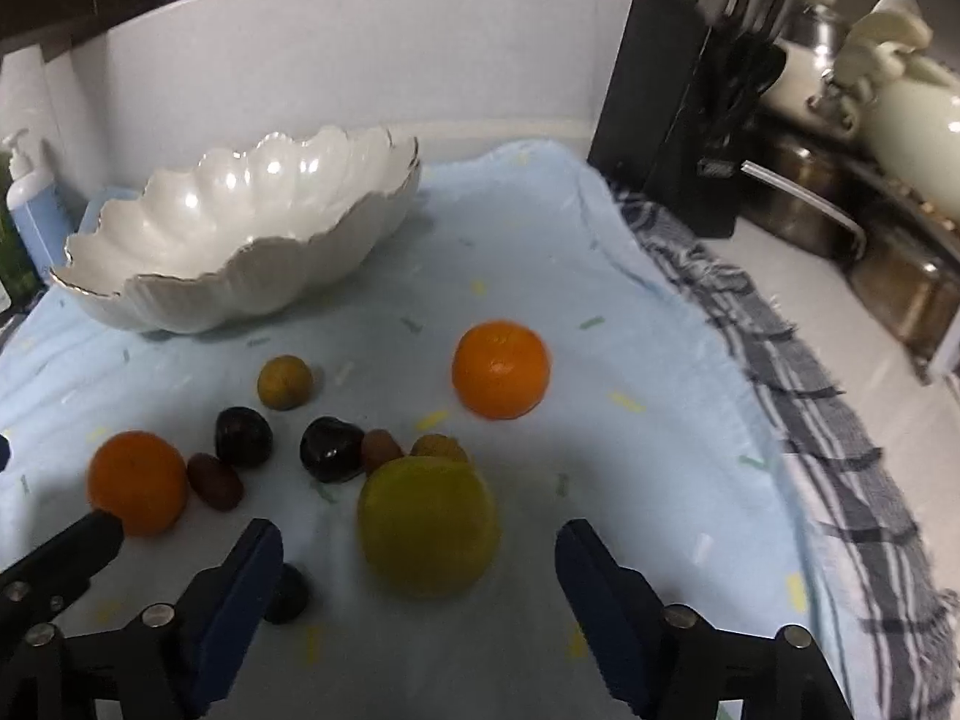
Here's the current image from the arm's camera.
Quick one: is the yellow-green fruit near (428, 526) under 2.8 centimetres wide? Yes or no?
No

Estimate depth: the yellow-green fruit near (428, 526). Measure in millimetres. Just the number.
124

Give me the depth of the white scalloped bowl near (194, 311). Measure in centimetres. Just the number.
21.0

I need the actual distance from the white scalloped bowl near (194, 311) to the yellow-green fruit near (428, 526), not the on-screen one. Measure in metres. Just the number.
0.169

